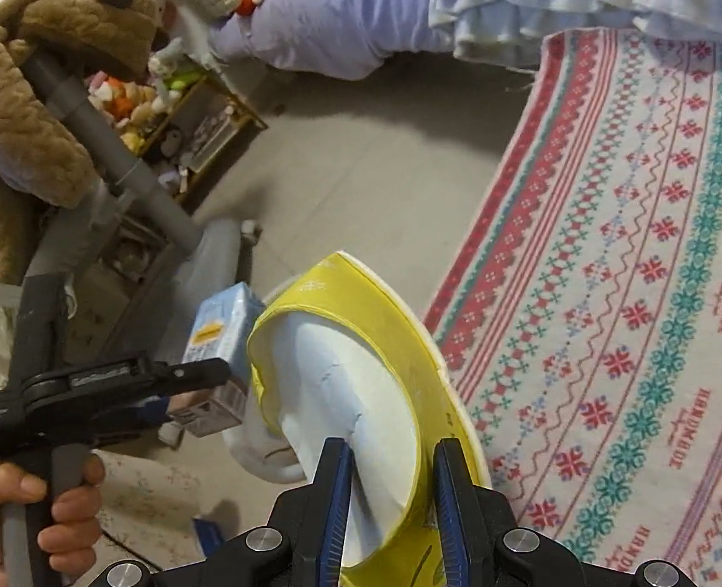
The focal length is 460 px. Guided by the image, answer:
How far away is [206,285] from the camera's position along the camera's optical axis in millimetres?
1041

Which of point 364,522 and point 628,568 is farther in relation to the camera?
point 628,568

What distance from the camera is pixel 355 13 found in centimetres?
75.5

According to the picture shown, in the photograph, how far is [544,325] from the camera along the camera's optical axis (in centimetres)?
24.1

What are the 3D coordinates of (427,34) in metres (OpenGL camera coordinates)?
(0.096, 0.408, -0.642)

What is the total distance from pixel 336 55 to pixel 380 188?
13.92 inches

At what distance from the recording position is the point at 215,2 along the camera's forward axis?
128.3 centimetres

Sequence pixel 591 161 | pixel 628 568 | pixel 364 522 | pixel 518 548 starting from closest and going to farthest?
1. pixel 518 548
2. pixel 364 522
3. pixel 628 568
4. pixel 591 161

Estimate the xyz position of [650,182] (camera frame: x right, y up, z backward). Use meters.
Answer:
(0.173, 0.071, -0.236)

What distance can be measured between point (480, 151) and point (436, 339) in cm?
65.9

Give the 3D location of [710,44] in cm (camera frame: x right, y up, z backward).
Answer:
(24.5, 18.8, -22.7)

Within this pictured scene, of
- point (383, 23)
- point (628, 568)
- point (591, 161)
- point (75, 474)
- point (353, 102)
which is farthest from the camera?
point (353, 102)

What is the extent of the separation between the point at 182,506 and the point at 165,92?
52.79 inches

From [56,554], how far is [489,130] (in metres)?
0.919

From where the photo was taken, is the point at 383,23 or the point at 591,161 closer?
the point at 591,161

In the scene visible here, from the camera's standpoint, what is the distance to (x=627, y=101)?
10.72 inches

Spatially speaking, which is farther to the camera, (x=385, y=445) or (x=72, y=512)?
(x=72, y=512)

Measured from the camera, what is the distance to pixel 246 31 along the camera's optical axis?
3.936ft

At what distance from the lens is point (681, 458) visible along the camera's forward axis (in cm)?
16.1

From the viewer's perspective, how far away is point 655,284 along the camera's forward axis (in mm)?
209

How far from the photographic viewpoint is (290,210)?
117.2cm

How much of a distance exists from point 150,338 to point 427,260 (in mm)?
751

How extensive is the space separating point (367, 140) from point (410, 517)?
1106mm
